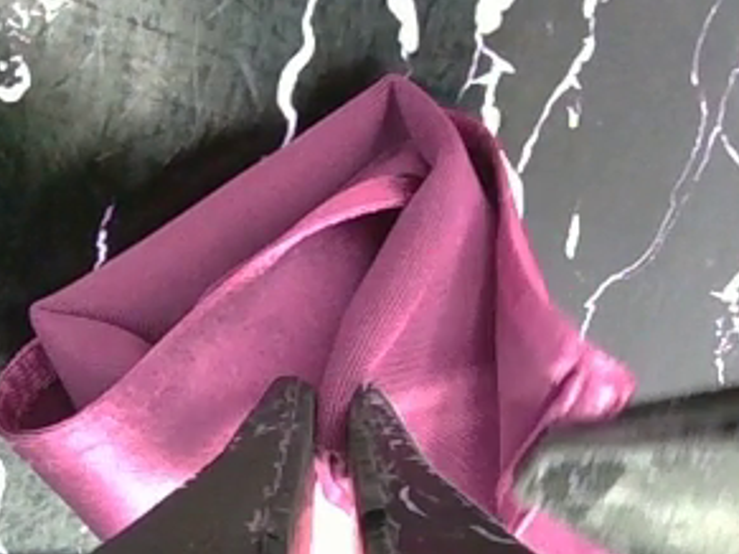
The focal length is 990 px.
The photo places point x=214, y=372 at a depth of 6 inches.
Straight-line distance, point x=577, y=217 to point x=247, y=151: 3 inches.
Looking through the camera, point x=163, y=100 is about 6 inches away.
Seen from the camera, point x=577, y=430 lies at a depth of 6 inches.
Point x=577, y=217 lies at roughly 8 inches from the camera.
